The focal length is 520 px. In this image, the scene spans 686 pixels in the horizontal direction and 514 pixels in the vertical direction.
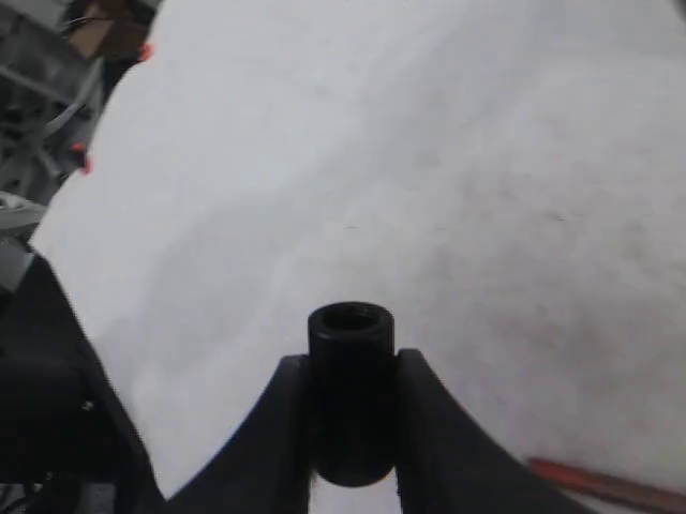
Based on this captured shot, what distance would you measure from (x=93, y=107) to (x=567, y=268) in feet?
8.62

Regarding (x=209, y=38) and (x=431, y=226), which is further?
(x=209, y=38)

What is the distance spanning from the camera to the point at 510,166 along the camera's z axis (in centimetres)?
29.1

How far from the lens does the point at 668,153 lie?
0.24m

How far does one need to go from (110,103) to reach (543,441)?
0.60 meters

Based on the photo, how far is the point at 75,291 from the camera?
0.55m

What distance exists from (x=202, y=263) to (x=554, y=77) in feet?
0.97

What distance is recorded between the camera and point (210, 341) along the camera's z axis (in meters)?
0.40

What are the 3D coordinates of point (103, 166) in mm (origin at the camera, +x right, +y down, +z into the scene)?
(-273, -76, 598)

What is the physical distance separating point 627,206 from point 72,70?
3.04 meters

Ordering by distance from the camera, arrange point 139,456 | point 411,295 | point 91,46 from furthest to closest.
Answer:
point 91,46, point 139,456, point 411,295

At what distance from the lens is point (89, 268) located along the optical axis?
54.5 cm

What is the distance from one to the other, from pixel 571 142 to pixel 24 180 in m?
2.87

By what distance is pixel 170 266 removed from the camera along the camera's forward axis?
45.9 centimetres

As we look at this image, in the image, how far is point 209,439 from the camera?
36.5cm

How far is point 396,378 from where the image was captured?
104 millimetres

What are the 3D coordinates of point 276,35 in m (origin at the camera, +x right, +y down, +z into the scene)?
(-0.061, -0.175, 0.468)

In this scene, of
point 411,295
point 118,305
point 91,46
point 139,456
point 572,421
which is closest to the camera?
point 572,421

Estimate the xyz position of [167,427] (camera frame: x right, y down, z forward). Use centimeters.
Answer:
(-13.2, 14.5, 39.6)

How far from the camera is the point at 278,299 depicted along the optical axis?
1.207ft

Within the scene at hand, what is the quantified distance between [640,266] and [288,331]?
0.21m

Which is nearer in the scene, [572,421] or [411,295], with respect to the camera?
[572,421]

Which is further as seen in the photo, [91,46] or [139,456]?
[91,46]
